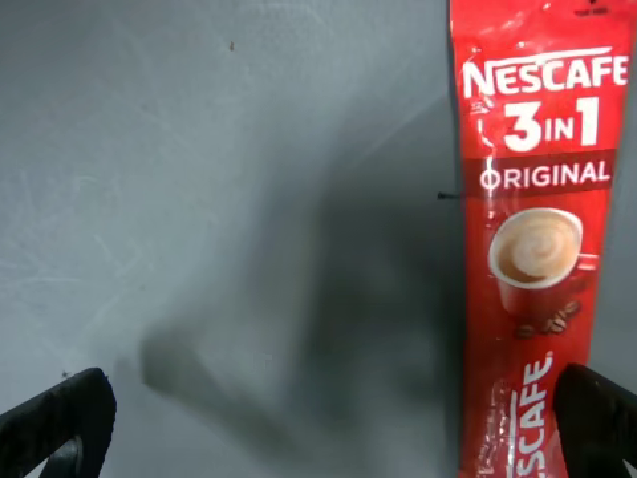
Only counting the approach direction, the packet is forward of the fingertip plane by 17 mm.
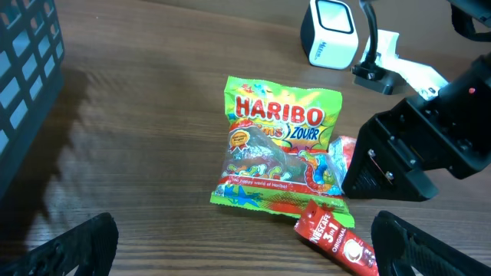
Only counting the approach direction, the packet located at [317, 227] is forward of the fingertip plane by 95 mm.
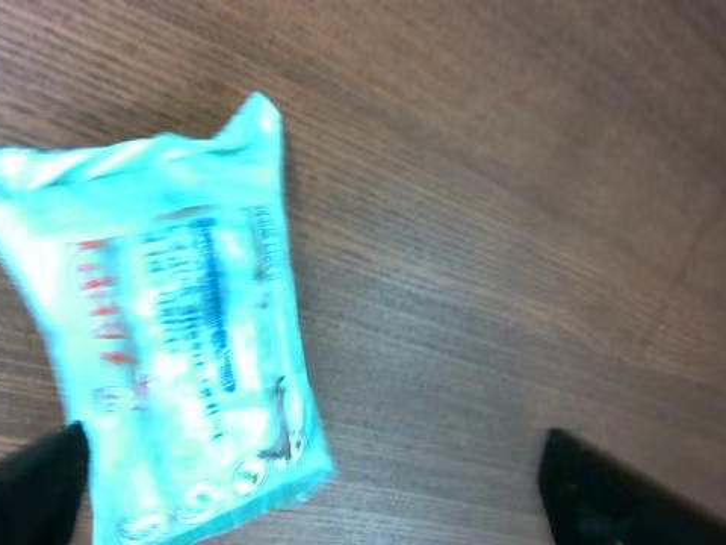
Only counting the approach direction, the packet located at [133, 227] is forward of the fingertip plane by 39 mm.
